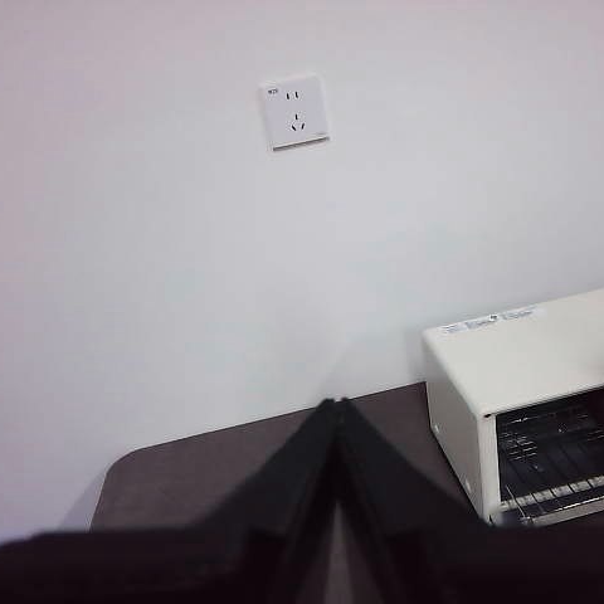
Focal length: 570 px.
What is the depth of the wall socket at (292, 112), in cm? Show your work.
Physical size ≈ 9.3 cm
Opposite edges: (262, 118), (325, 106)
Apparent size = sqrt((325 - 262)^2 + (118 - 106)^2) = 64 px
Depth = focal length * physical size / apparent size = 570 * 9.3 / 64 = 82.8 cm
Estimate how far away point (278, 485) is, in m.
0.090
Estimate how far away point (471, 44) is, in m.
0.837
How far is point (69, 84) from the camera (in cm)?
77.0
